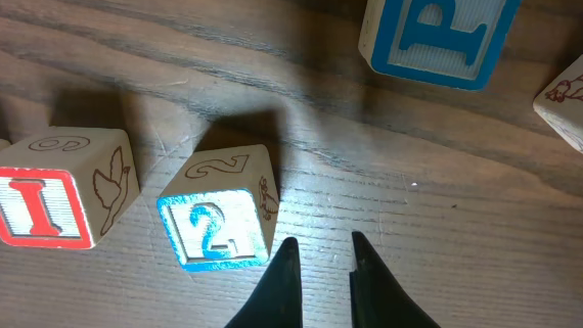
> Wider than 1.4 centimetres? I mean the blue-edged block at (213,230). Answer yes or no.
Yes.
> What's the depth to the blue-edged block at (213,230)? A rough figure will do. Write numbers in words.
Ten centimetres.
